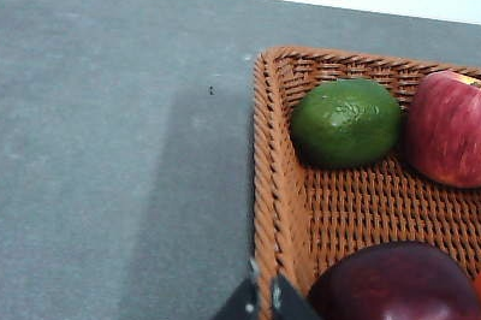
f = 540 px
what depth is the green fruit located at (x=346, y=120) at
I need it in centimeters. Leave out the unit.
33.4
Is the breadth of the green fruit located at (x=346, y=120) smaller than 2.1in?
No
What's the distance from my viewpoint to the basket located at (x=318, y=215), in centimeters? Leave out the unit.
32.0
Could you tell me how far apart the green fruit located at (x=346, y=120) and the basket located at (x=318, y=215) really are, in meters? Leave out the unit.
0.062
